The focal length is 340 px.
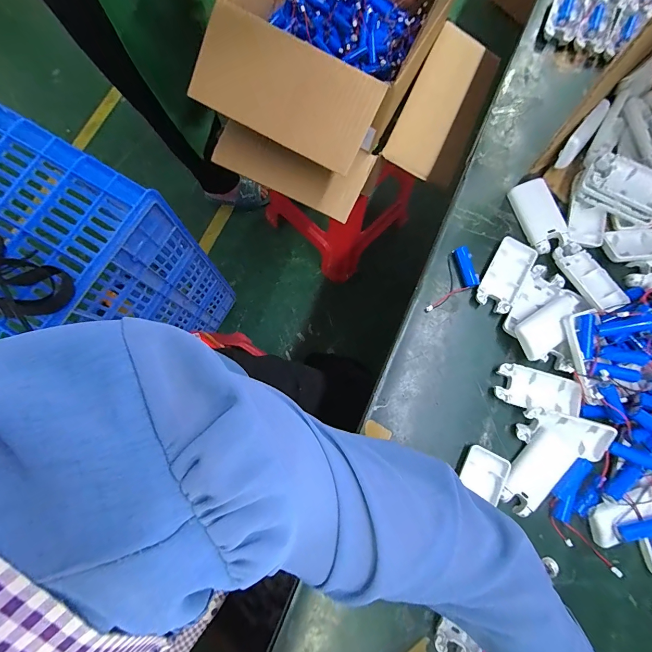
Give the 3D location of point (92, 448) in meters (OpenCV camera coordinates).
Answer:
(-0.076, 0.040, 0.110)

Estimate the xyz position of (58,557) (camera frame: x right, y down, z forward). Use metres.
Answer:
(-0.088, 0.076, 0.110)

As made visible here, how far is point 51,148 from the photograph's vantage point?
54.1 cm

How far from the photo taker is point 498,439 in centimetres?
38.2

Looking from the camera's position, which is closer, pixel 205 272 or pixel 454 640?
pixel 454 640

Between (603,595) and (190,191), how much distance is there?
140.4 cm

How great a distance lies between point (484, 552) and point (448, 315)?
0.272 m

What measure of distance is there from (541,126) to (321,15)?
0.420 metres

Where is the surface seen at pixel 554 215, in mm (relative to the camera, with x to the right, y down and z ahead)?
(278, -134, 412)

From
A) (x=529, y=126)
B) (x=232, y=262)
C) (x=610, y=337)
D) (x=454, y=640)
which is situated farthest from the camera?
(x=232, y=262)

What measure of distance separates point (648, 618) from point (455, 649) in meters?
0.204

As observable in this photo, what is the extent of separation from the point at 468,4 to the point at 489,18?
9.8 centimetres

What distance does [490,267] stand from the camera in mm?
411

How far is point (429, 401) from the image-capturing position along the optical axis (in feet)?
1.297

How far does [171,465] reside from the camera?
0.391 feet

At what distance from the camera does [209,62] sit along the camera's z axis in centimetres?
49.0

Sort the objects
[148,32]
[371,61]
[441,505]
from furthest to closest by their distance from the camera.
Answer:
[148,32] > [371,61] > [441,505]

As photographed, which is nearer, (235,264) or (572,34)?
(572,34)

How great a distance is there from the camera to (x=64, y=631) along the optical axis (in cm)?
12.1

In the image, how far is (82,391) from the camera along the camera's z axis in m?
0.118

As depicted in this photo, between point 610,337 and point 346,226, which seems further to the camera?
point 346,226

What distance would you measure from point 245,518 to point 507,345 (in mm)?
377

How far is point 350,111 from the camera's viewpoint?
0.484 m
